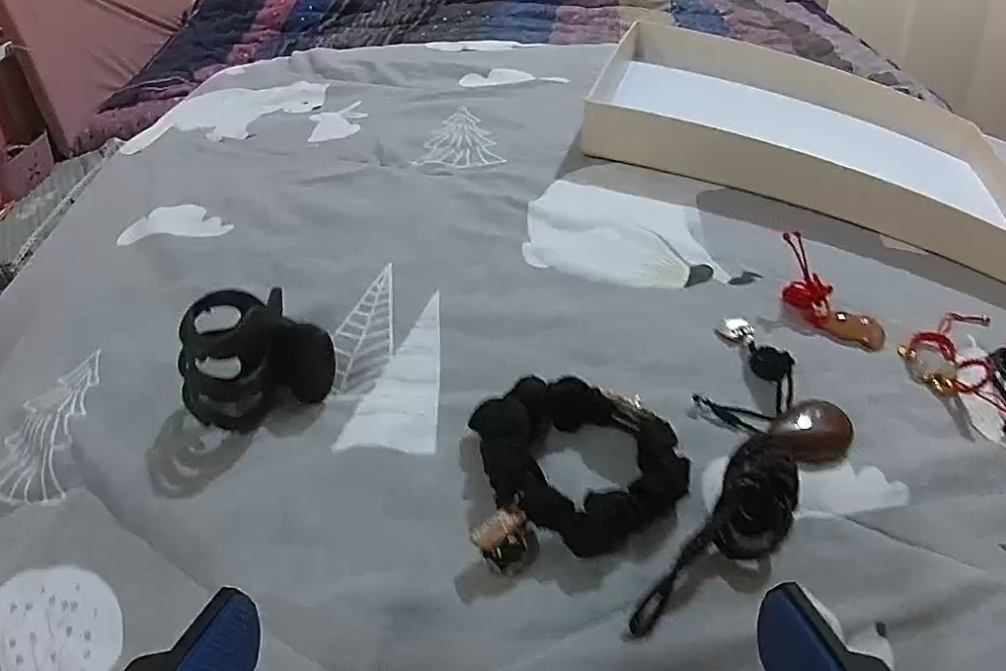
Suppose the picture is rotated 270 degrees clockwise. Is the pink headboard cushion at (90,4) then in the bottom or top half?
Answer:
bottom
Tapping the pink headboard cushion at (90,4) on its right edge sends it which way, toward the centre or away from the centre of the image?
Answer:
away from the centre
